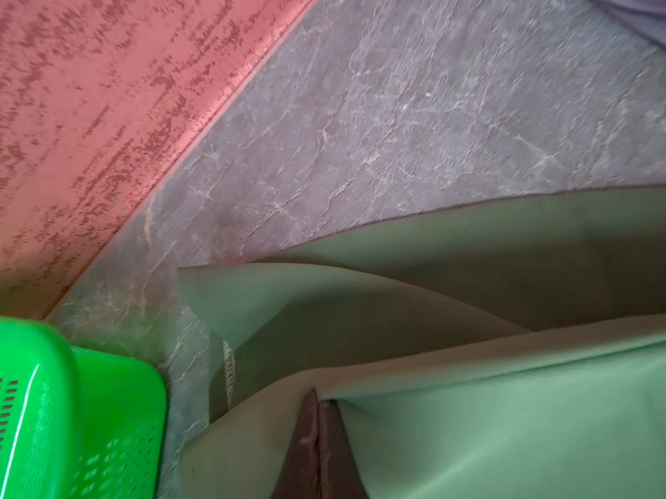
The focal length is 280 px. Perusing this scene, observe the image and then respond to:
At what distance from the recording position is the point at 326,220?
219mm

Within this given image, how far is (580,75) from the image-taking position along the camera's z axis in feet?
0.597

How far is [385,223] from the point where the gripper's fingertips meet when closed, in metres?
0.133

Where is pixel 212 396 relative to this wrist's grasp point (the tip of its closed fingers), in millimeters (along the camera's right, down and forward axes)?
(-93, 61, 126)

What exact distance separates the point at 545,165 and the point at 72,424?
0.301 metres

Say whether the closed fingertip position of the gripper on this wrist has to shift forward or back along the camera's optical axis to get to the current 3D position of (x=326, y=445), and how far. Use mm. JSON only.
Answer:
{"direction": "back", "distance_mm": 24}

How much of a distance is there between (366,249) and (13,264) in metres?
0.363

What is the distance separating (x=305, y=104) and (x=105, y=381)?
0.824 ft

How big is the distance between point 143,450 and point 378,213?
23.8 cm

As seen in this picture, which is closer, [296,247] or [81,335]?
[296,247]

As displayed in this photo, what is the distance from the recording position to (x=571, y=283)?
158 millimetres

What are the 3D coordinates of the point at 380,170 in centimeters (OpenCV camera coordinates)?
(3.5, -5.6, 21.3)

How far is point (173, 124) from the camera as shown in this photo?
0.939 ft

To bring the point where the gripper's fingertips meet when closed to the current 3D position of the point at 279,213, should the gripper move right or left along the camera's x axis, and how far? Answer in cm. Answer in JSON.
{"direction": "left", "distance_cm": 4.1}

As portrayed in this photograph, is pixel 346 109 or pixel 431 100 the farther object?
pixel 346 109

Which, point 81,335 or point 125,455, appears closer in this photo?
point 125,455

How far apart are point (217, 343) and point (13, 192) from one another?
0.222 metres

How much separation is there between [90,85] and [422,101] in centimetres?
26.6

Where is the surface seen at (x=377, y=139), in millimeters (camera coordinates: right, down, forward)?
(34, -80, 218)

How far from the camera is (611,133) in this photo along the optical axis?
17.1 centimetres

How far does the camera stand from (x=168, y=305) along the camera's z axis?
25.5 cm

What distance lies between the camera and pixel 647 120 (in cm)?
16.6

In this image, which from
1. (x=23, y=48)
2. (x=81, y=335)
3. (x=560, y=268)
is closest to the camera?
(x=560, y=268)

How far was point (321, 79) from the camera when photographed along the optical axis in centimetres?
24.7

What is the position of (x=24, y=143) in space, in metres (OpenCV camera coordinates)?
(-0.254, -0.082, 0.216)

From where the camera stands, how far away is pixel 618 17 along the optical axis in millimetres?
180

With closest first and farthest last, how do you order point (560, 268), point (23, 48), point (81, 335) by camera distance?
point (560, 268) < point (23, 48) < point (81, 335)
